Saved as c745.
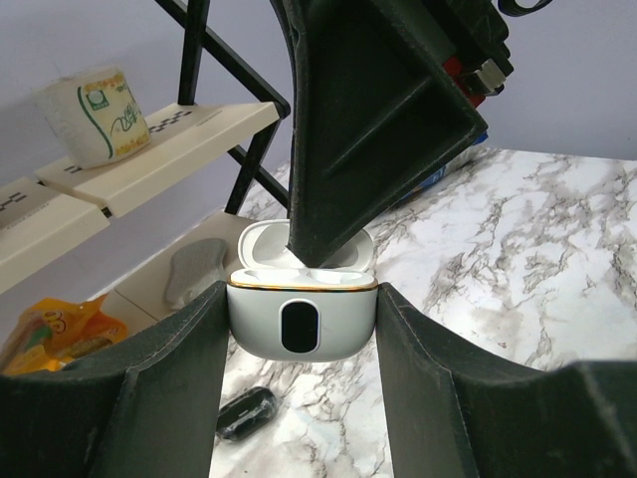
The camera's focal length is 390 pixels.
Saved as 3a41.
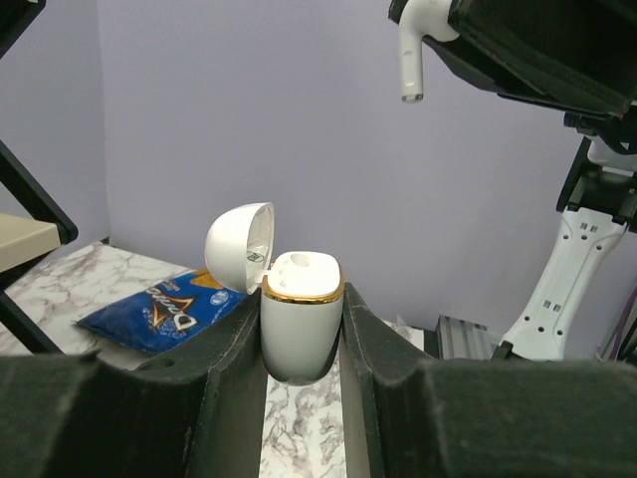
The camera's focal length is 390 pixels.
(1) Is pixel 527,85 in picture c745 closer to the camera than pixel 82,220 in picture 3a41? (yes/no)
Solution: yes
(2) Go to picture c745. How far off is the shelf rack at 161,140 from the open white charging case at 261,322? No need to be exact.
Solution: 44 cm
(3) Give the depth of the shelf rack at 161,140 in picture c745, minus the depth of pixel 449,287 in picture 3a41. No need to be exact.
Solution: -24 cm
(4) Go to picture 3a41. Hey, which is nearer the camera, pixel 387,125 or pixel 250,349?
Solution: pixel 250,349
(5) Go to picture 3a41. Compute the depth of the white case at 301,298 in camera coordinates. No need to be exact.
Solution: 10 cm
